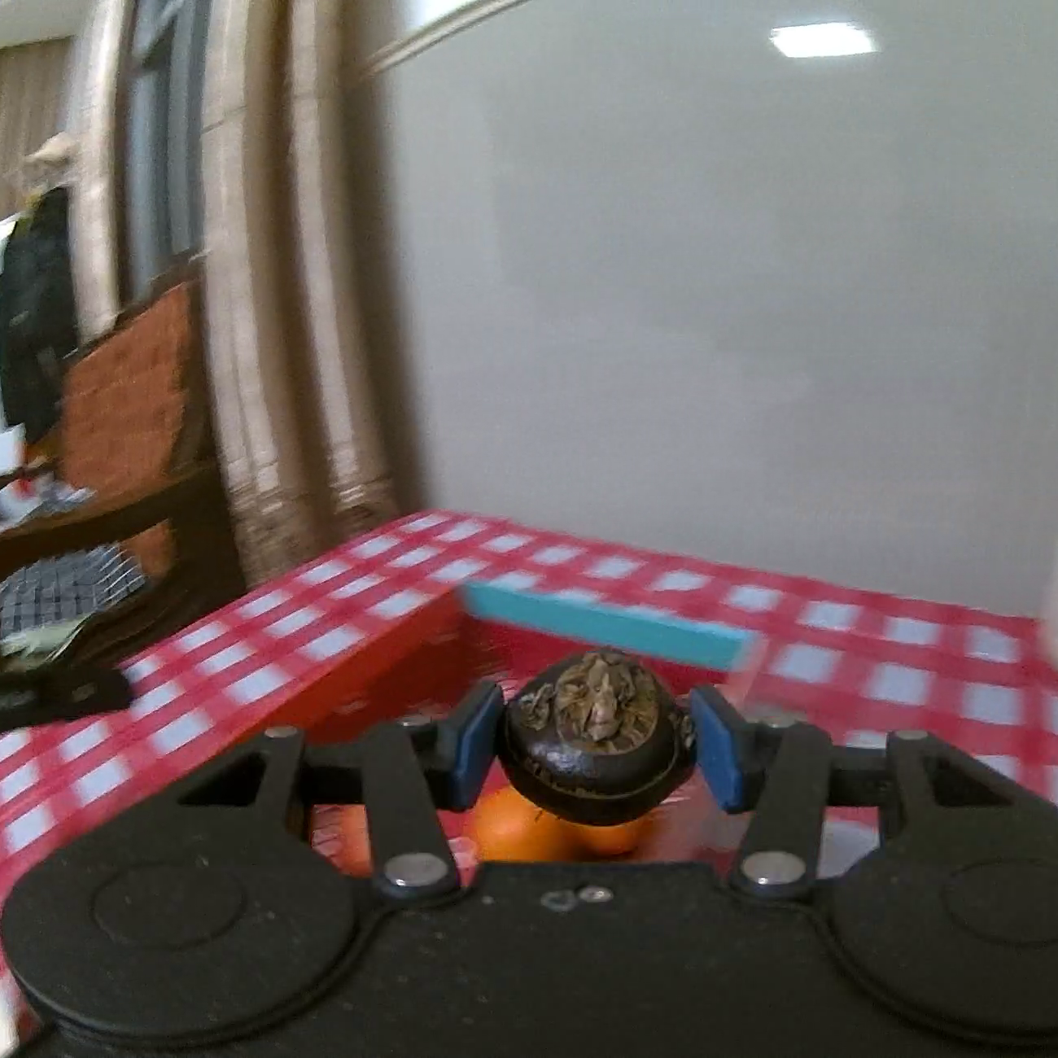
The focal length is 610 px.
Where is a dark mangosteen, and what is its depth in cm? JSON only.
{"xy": [596, 762], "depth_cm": 10.9}
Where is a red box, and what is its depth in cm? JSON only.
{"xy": [385, 660], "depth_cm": 27.4}
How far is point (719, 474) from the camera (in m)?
0.464
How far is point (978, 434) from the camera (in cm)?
33.7
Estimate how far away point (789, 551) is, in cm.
45.2
